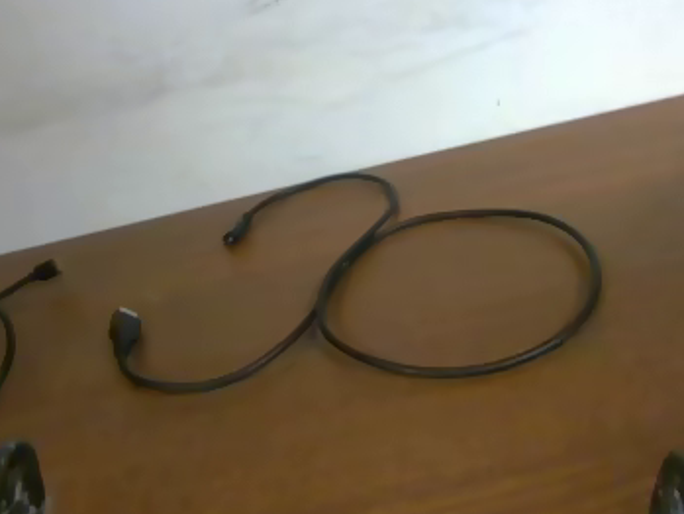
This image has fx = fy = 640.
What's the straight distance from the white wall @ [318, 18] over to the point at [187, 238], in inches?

9.0 in

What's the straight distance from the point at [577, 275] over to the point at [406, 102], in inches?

10.3 in

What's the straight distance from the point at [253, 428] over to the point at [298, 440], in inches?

1.2 in

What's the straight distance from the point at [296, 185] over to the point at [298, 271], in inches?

6.2 in

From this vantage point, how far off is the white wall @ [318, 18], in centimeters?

55.3 cm

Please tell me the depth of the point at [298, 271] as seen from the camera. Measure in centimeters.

48.8 cm

